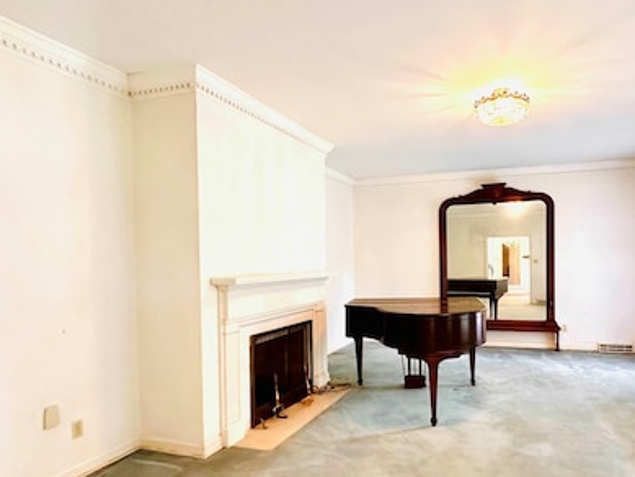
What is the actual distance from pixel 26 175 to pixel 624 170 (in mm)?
6054

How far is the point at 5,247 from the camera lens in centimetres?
252

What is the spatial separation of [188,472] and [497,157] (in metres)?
4.55

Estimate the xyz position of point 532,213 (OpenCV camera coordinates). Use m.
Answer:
(3.04, -0.36, 5.42)

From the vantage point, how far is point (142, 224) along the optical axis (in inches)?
125

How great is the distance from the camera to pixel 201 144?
3.02 metres

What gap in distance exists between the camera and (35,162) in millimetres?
2688

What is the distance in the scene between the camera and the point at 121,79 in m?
3.17

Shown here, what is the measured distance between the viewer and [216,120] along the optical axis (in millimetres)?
3155

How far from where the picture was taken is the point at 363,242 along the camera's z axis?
6659 mm

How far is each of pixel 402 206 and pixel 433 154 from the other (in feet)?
5.03

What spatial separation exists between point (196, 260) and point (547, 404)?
305 cm

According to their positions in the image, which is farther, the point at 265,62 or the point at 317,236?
the point at 317,236

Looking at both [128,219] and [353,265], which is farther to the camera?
[353,265]

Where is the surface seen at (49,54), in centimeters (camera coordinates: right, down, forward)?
(-143, -101, 278)

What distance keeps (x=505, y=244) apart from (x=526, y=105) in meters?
3.16

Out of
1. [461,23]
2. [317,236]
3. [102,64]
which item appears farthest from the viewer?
[317,236]

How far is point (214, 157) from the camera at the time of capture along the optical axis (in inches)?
123

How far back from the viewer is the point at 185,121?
9.96 feet

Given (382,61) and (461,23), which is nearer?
(461,23)

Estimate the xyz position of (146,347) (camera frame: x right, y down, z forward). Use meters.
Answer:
(-1.13, 0.77, 3.12)

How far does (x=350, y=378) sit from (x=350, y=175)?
314 cm

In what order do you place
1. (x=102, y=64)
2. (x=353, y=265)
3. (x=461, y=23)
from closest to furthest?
1. (x=461, y=23)
2. (x=102, y=64)
3. (x=353, y=265)
